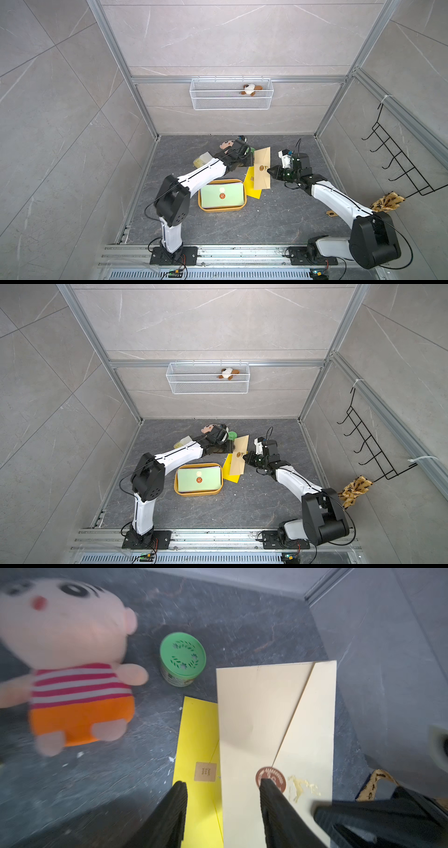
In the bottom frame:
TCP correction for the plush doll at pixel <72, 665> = 158 mm left, 46 mm up.
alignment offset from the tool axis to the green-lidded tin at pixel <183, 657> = 61 mm left, 37 mm up.
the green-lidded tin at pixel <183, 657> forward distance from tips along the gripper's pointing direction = 178 mm.
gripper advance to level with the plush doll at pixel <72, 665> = 100 mm.
